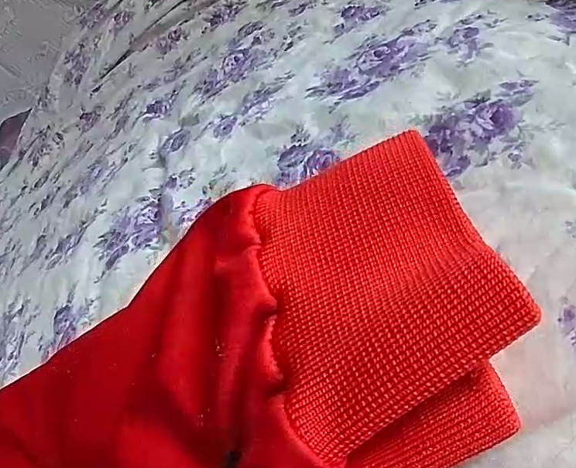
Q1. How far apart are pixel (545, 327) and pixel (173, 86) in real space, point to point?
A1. 416 mm

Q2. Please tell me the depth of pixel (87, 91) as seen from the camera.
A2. 634 mm

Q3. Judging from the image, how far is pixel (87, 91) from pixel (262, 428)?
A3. 660 mm

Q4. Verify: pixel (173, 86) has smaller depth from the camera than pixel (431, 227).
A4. no

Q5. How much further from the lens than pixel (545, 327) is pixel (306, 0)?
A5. 307 mm

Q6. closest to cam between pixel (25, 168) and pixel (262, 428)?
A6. pixel (262, 428)

